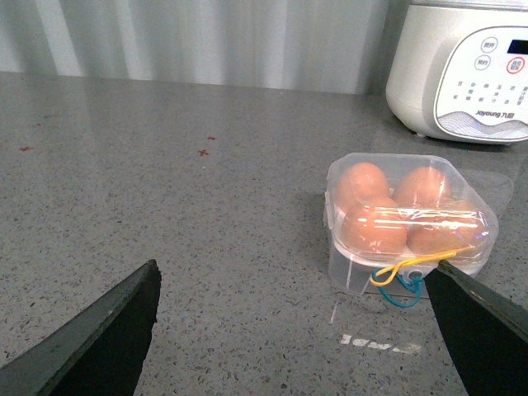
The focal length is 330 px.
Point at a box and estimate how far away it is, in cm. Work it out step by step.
Pixel: (398, 208)
Edges: (328, 226), (492, 212)
Size in pixels = sqrt((492 - 328)**2 + (226 - 212)**2) = 165 px
Physical size ~ 10.1 cm
Depth = focal length * physical size / size in pixels = 330 * 10.1 / 165 = 20.2 cm
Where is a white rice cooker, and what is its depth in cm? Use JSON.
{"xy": [457, 86], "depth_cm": 40.9}
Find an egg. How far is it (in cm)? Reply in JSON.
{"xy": [424, 189], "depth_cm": 24.6}
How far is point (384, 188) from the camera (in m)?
0.248
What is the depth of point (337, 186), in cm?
24.9
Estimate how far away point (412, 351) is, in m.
0.190
